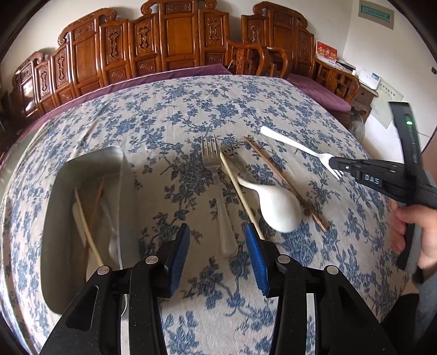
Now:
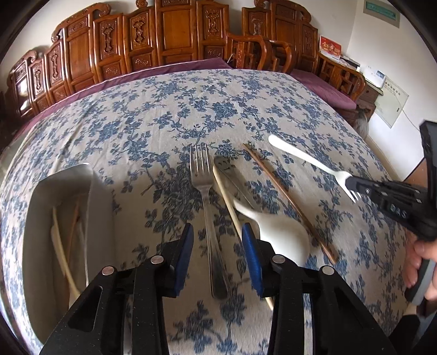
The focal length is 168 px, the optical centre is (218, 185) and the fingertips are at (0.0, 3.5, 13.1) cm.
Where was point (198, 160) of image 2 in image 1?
[208, 148]
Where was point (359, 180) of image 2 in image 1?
[339, 160]
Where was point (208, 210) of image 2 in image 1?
[217, 185]
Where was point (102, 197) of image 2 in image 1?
[128, 174]
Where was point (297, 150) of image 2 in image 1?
[289, 140]
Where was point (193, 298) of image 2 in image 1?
[206, 255]
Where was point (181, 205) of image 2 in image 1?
[195, 181]
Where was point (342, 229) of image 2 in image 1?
[330, 204]
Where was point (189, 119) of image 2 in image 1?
[197, 117]
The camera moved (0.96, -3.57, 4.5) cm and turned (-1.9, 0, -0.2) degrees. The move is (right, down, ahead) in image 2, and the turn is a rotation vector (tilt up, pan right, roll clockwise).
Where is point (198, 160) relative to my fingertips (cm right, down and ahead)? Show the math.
Match in image 1: (208, 148)
Lens distortion: small
Without the rotation = (208, 148) rotated by (1.9, 0, 0.2) degrees = (208, 142)
Parallax in y = 142 - 160 = -18 px
Pixels from centre = 142 - 185 = -43 px
Depth = (focal length * move down - pixels from centre * move ahead) / parallax = (168 * (-3.57) - (-43) * 4.5) / (-18) = (-599.76 - (-193.5)) / (-18) = -406.26 / (-18) = 22.6 cm
Right of the camera = (x - centre x) * depth / focal length = (198 - 218) * 22.6 / 168 = -2.7 cm
Down from the camera = (y - centre y) * depth / focal length = (160 - 185) * 22.6 / 168 = -3.4 cm
Offset = (right, down, depth) - fingertips = (-2.7, -3.4, 22.6) - (0.0, 3.5, 13.1) = (-2.7, -6.9, 9.5) cm
Would closing now pinch that exact spot? no
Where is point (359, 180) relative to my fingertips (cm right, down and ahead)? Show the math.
Match in image 1: (339, 160)
Lens distortion: too large to triangulate
Estimated depth ≈ 15.6 cm
Right of the camera ≈ 17.7 cm
Down from the camera ≈ -0.6 cm
Offset = (right, down, depth) - fingertips = (17.7, -0.6, 15.6) - (0.0, 3.5, 13.1) = (17.7, -4.1, 2.5) cm
Would closing now pinch that exact spot? no
